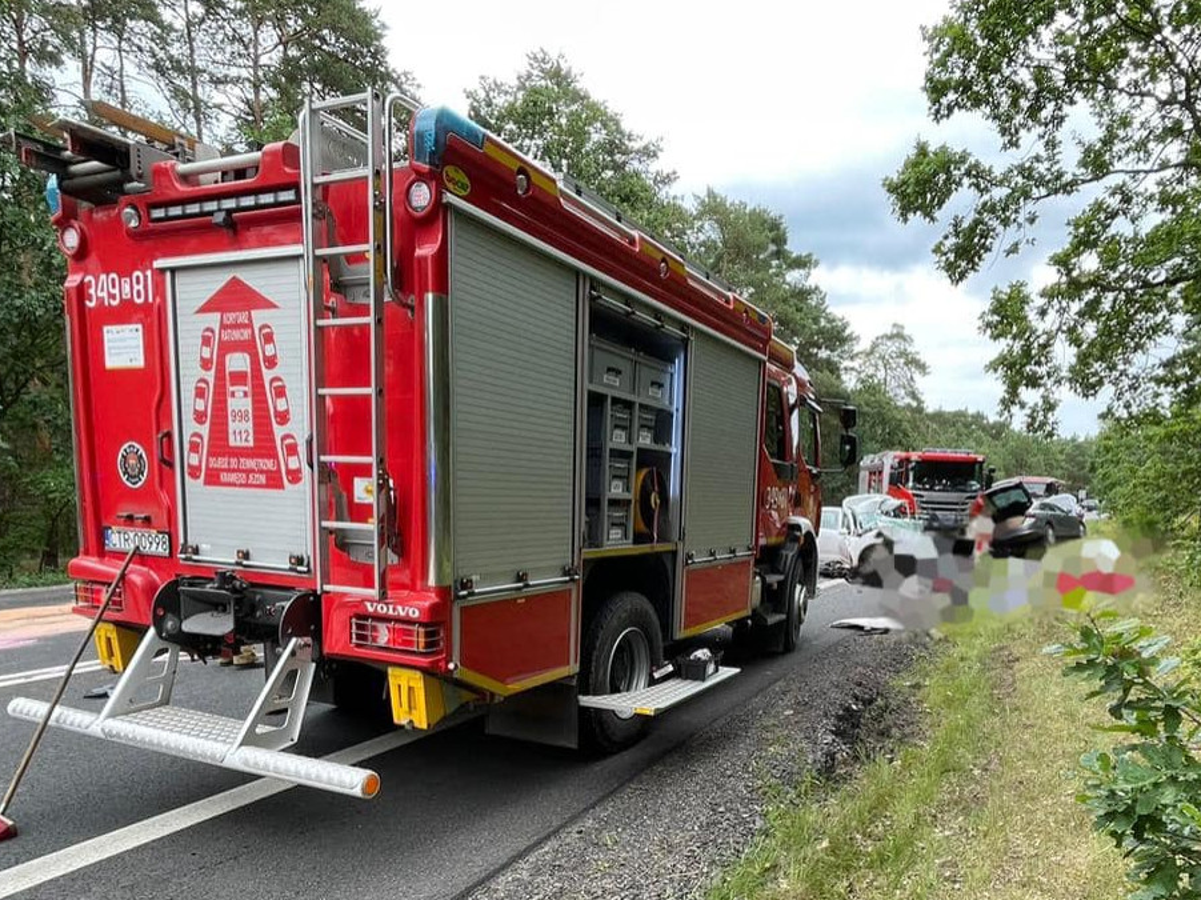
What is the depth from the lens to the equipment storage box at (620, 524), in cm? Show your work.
Opposite edges: (620, 503), (619, 546)
True span parallel to the image plane ~ 27.0 cm
Span in the image = sqrt((620 - 619)**2 + (546 - 503)**2) = 43 px
Focal length ~ 790 px
Depth = focal length * true span / span in the image = 790 * 27.0 / 43 = 496.0 cm
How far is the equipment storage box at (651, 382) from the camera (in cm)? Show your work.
Opposite edges: (654, 358), (654, 406)
True span parallel to the image plane ~ 32.3 cm
Span in the image = 406 - 358 = 48 px
Depth = focal length * true span / span in the image = 790 * 32.3 / 48 = 531.6 cm
